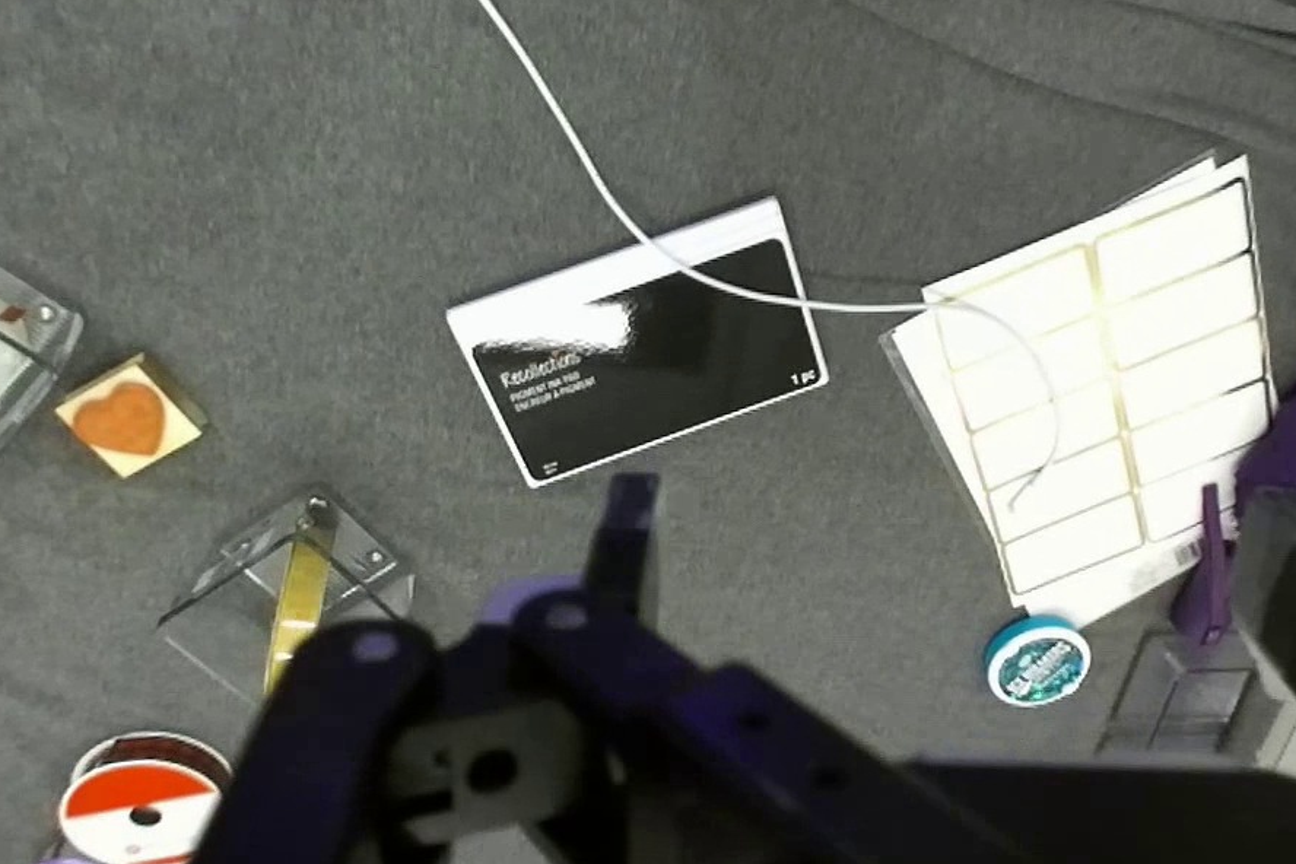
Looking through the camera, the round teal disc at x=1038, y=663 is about 80.1cm away.
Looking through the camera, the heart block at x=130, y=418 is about 57.3cm away.
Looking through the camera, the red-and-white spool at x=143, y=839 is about 70.9cm away.
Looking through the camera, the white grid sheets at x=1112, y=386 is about 70.8cm away.
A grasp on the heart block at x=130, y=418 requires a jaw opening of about 5.4cm.
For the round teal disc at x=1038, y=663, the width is 8.4cm.
